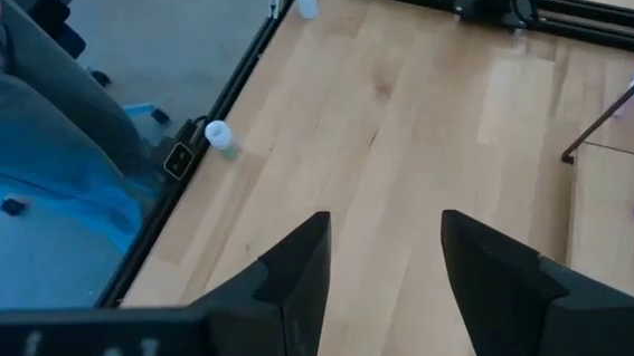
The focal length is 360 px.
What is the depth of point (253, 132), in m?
0.563
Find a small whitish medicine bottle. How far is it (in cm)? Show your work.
Location: (217, 131)
Edges: (211, 123), (235, 157)
Size in the image = √((235 - 211)² + (157 - 123)²) = 42 px
Physical size ≈ 6.2 cm
Distance = focal length · physical size / size in the image = 360 · 6.2 / 42 = 53.1 cm
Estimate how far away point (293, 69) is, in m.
0.613
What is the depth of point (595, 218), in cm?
43.4
